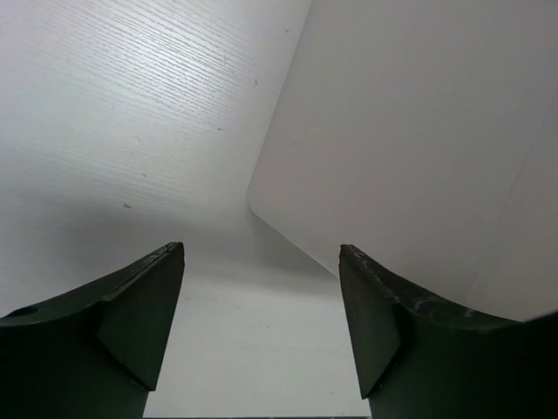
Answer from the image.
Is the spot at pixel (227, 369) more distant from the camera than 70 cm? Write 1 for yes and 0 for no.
0
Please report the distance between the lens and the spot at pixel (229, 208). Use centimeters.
Around 31.8 cm
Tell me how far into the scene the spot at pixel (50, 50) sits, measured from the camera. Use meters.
Around 0.238 m
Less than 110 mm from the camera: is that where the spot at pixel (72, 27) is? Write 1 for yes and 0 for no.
0
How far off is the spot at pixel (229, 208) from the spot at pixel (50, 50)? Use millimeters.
Around 179 mm
